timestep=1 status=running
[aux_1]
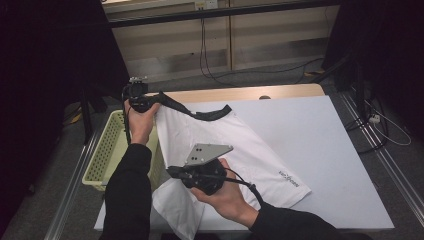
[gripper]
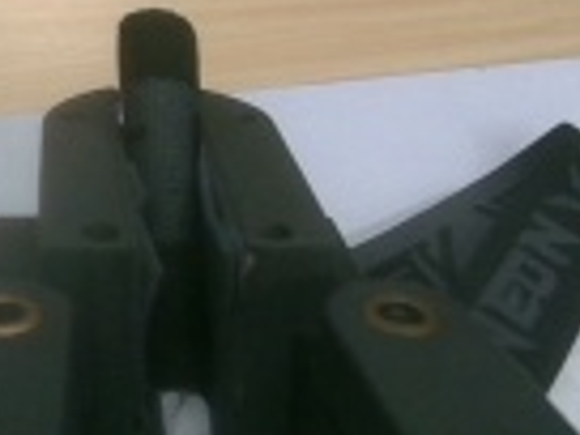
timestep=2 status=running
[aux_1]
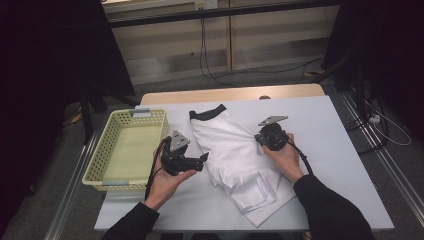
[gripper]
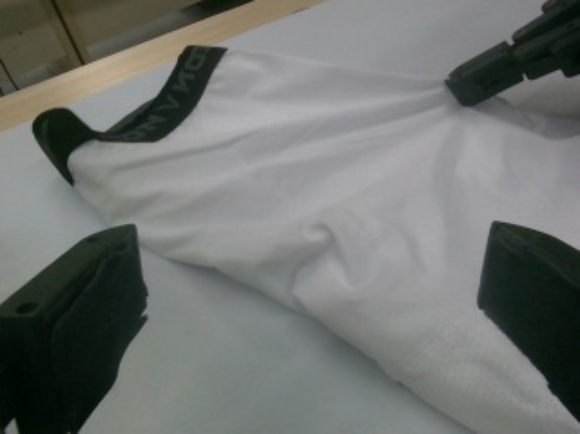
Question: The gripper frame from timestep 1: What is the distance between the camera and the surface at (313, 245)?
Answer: 82mm.

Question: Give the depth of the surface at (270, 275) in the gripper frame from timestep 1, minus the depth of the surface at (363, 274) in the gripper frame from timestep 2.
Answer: -88mm.

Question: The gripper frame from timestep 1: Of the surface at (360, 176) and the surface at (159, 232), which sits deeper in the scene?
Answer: The surface at (360, 176).

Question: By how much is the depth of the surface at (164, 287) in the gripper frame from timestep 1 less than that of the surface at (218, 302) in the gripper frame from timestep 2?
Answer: 97mm.

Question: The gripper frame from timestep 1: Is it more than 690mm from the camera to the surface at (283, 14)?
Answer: No.

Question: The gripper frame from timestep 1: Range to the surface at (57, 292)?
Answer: 74mm.

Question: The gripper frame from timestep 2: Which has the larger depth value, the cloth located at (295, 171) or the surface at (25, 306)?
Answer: The cloth located at (295, 171).

